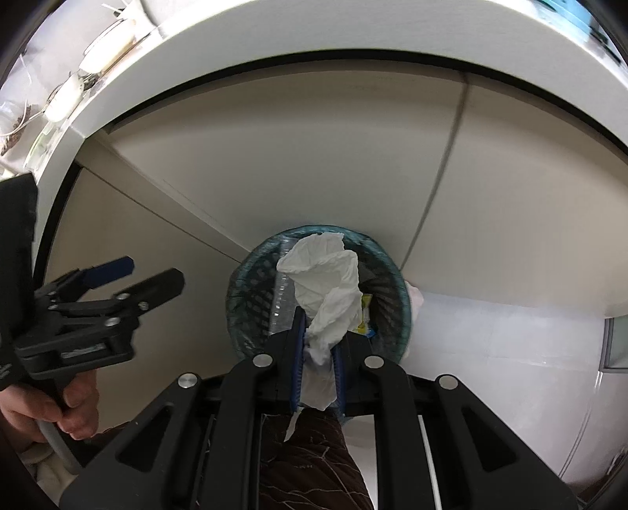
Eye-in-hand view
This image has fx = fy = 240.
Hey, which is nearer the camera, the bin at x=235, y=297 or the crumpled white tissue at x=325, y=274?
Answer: crumpled white tissue
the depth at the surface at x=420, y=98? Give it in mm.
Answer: 121
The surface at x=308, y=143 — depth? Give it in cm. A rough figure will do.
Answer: 20
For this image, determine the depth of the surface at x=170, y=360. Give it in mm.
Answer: 441
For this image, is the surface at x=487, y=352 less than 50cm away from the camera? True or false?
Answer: False.
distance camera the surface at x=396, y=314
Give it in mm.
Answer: 357
